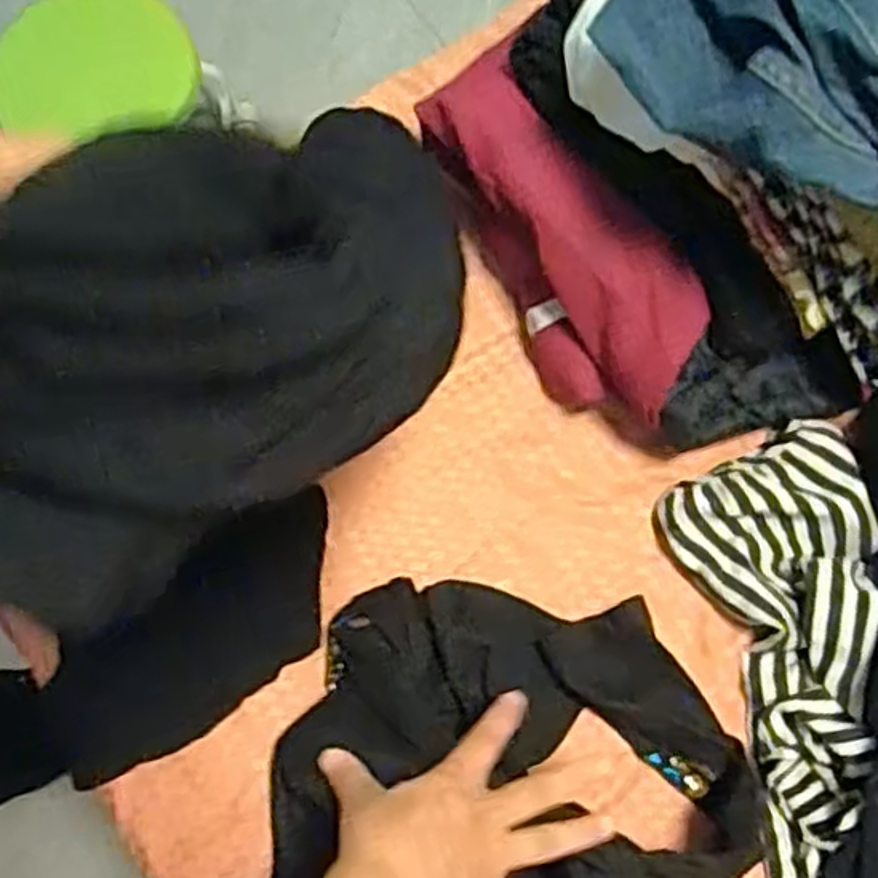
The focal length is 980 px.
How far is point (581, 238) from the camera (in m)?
0.662
